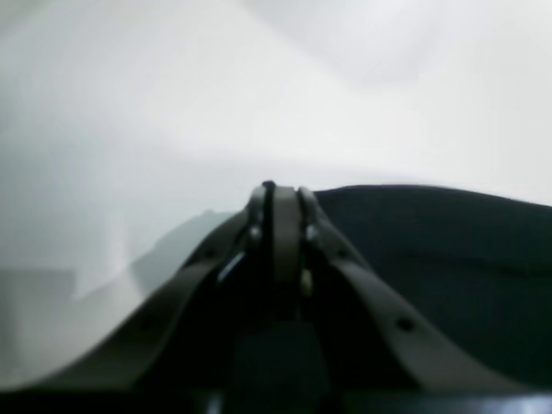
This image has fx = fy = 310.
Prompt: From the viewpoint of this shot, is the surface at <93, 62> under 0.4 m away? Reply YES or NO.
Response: YES

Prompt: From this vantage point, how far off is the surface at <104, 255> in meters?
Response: about 0.146 m

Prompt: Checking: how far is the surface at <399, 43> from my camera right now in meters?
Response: about 0.190 m

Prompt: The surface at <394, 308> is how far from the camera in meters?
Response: about 0.066 m

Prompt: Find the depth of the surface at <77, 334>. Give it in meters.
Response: about 0.140 m

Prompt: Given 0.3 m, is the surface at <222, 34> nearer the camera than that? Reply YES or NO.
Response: YES

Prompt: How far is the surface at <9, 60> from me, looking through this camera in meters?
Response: about 0.153 m

